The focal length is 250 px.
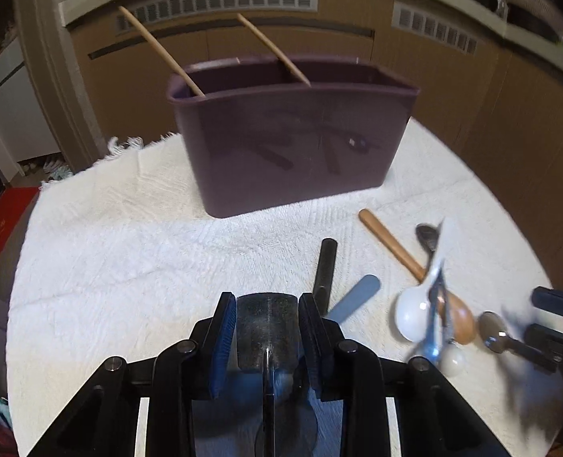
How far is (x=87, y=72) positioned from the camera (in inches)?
20.69

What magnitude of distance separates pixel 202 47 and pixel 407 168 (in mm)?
626

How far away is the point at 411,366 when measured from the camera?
66mm

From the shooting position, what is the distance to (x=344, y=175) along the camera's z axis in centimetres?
20.4

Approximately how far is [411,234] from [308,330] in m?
0.154

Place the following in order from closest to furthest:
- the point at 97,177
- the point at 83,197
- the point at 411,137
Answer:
the point at 83,197 → the point at 97,177 → the point at 411,137

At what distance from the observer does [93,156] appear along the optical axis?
0.720m

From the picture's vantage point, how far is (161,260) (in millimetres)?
171

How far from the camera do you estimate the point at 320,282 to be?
165 mm

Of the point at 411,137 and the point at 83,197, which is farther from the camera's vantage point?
the point at 411,137

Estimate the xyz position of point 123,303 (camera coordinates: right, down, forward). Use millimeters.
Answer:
(-114, 54, 147)

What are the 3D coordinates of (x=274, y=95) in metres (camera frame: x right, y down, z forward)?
(-0.003, -0.077, 0.128)

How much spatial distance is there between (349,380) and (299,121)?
0.471 ft

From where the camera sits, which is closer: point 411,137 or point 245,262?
point 245,262

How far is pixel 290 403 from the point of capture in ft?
0.372

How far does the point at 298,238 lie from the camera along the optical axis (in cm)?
19.0

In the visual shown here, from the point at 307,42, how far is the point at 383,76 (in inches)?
18.56

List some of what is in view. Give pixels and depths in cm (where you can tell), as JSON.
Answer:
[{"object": "purple utensil holder", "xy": [292, 140], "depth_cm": 15.9}, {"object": "small metal scoop", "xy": [266, 324]}]
